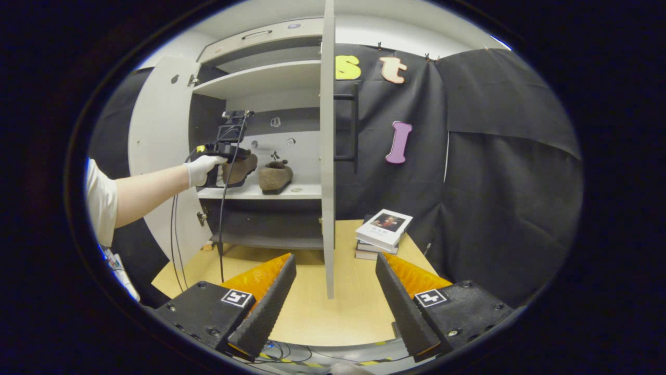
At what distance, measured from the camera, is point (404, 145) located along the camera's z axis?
0.911 meters

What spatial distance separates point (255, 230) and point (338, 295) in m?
0.415

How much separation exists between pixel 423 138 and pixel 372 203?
58.2 centimetres

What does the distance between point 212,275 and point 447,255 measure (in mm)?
1406

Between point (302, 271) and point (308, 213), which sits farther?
point (308, 213)

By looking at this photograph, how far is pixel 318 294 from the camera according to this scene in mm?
437

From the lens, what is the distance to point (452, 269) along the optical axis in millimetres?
842

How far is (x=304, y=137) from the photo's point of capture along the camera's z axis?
676mm

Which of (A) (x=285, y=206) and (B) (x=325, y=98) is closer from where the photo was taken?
(B) (x=325, y=98)

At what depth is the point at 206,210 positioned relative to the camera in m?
0.499

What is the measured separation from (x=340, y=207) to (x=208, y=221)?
0.754 meters

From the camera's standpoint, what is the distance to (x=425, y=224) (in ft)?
3.579

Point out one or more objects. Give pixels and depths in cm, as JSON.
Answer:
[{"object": "resting shoe", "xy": [276, 176], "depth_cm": 45.9}, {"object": "wooden table", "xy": [354, 308], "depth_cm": 37.8}, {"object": "shelf", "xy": [292, 193], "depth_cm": 48.1}]

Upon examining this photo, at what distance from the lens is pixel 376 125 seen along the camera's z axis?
87.6 cm

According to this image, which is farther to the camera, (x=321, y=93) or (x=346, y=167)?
(x=346, y=167)

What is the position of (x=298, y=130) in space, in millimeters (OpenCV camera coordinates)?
(-151, -297, 665)

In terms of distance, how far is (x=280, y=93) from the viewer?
1.939 ft

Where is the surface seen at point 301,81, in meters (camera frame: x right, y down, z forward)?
(-0.125, -0.476, 0.492)
